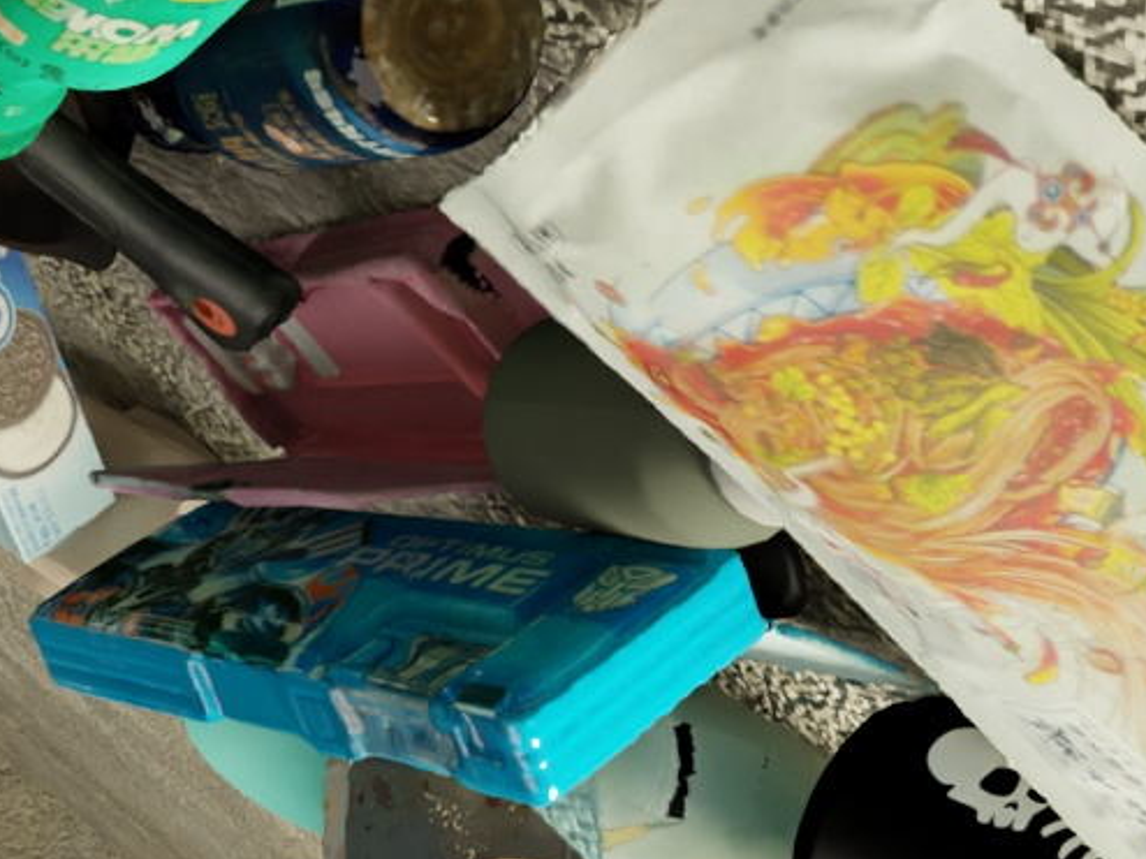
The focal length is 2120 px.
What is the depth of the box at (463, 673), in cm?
65.0
